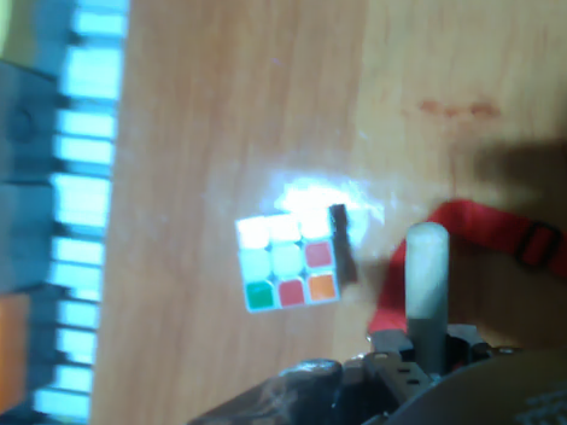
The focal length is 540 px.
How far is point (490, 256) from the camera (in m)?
0.354
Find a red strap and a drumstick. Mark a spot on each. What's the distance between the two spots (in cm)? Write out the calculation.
Red strap: pixel (563, 262), depth ≈ 34.4 cm
Drumstick: pixel (426, 284), depth ≈ 16.2 cm
Difference across the image ≈ 11.9 cm
Depth difference = 34.4 − 16.2 = 18.2 cm
Straight-line distance = √(difference across the image² + depth difference²) = √(11.9² + 18.2²) = 21.7 cm
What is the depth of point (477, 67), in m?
0.351
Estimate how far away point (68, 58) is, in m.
0.381
